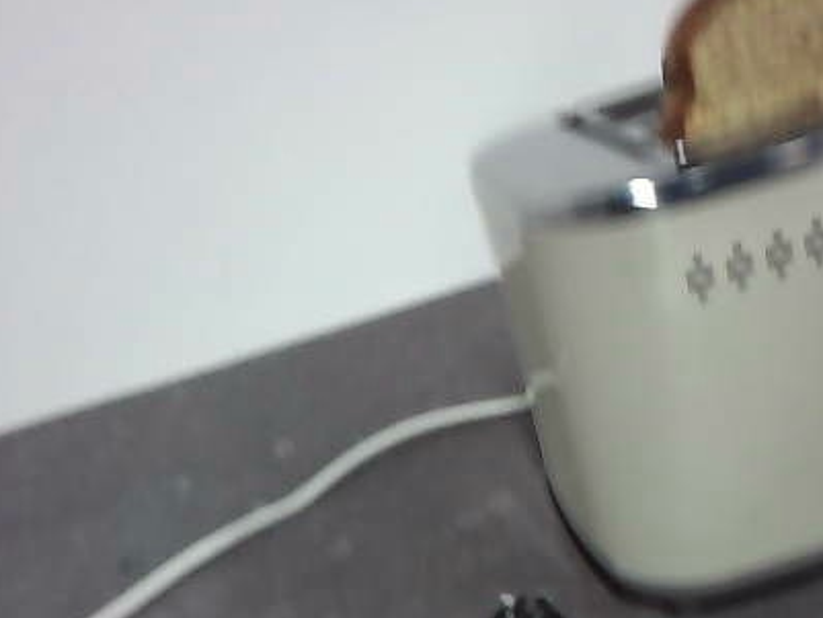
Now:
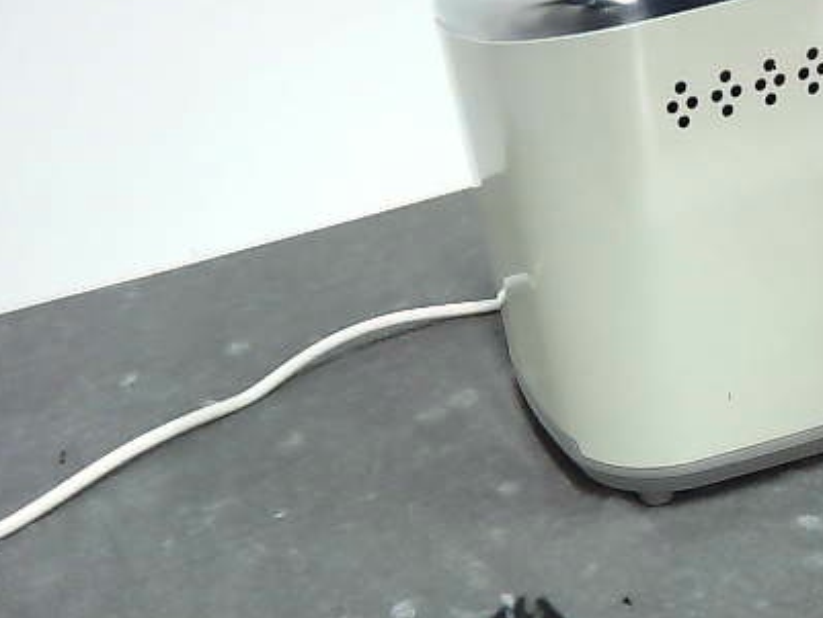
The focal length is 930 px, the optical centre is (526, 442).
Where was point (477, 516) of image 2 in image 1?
out of view
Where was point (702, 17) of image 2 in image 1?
[715, 199]
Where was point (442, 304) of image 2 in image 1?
[475, 402]
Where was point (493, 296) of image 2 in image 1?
[523, 392]
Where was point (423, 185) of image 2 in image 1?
[451, 277]
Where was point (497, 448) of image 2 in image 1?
[536, 554]
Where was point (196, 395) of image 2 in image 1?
[247, 499]
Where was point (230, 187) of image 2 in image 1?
[269, 288]
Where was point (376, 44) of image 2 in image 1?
[404, 151]
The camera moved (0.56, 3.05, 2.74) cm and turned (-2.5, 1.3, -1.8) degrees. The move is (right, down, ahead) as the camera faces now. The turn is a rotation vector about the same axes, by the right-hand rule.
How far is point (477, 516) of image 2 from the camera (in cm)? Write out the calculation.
Same point in image 1: out of view, so can't triangulate
Estimated depth ≈ 37.1 cm
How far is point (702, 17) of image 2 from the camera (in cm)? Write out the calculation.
Same point in image 1: (715, 199)
Lens distortion: small
With the camera's turn undone = (715, 199) rotated by (2.5, -1.3, 1.8) degrees = (704, 162)
Parallax in y = 162 − 17 = 145 px
Pixels from centre = 162 − 442 = -280 px
Depth = (focal length × move down − pixels from centre × move ahead) ÷ parallax = (930 × 3.05 − (-280) × 2.74) ÷ 145 = (2836.5 − (-767.2)) ÷ 145 = 3603.7 ÷ 145 = 24.9 cm
